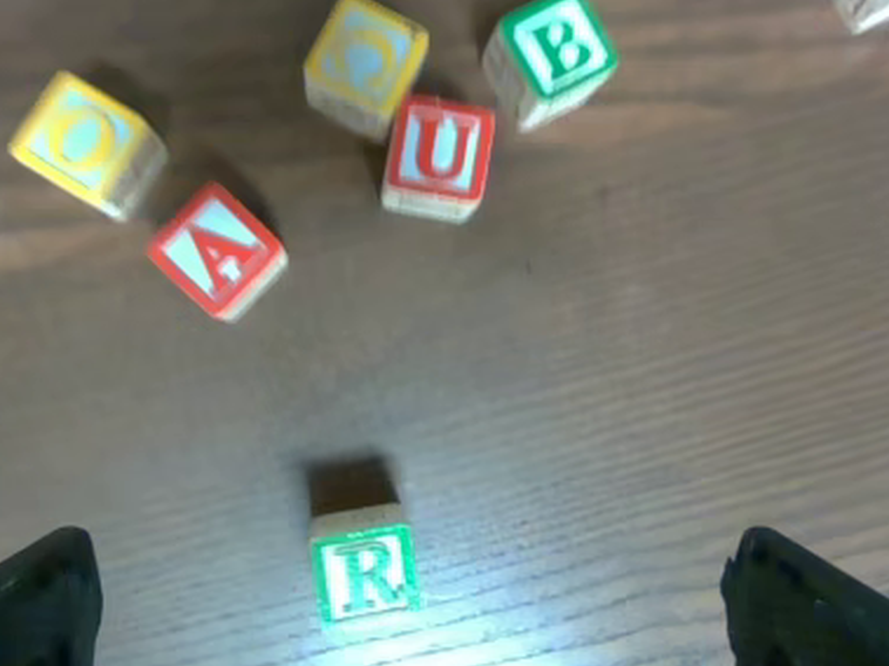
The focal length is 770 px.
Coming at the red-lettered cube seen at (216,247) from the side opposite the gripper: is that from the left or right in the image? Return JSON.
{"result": "left"}
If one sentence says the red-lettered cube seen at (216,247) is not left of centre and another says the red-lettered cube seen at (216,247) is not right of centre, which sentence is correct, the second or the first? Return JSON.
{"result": "the second"}
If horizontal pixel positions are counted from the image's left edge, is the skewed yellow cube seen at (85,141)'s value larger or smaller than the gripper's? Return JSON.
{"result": "smaller"}
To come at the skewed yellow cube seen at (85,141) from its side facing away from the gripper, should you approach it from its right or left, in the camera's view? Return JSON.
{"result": "left"}
